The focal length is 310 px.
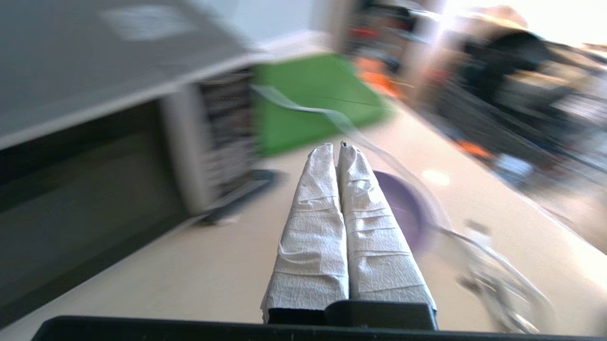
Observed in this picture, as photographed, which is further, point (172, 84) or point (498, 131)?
point (498, 131)

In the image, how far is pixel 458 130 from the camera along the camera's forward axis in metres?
1.148

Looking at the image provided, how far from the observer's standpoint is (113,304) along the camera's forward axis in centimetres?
44.3

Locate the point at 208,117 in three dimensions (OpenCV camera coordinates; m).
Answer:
(-0.116, -0.067, 0.371)

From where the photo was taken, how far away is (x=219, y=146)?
41.5 cm

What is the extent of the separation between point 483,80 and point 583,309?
0.741m

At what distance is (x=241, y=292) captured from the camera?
47.8 centimetres

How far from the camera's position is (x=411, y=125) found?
73.4 cm

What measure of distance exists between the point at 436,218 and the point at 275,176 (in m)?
0.324

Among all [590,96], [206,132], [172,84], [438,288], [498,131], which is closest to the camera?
[172,84]

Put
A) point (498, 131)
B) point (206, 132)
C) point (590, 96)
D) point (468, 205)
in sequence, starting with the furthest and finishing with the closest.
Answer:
1. point (498, 131)
2. point (590, 96)
3. point (468, 205)
4. point (206, 132)

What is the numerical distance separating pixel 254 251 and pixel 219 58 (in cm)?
31.6

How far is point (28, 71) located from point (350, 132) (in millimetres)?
550

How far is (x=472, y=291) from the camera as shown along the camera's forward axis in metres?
0.509

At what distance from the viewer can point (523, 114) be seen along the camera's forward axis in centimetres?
95.7

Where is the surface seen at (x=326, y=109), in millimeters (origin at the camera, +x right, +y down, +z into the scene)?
(53, -155, 741)

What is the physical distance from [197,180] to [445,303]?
435 millimetres

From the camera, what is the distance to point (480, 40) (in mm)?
1016

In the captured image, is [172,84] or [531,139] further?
[531,139]

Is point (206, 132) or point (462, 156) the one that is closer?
point (206, 132)

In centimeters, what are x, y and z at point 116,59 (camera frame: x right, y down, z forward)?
(-21.1, -12.8, 34.1)

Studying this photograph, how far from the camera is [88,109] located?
0.287 meters

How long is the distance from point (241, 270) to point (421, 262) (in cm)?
30.9
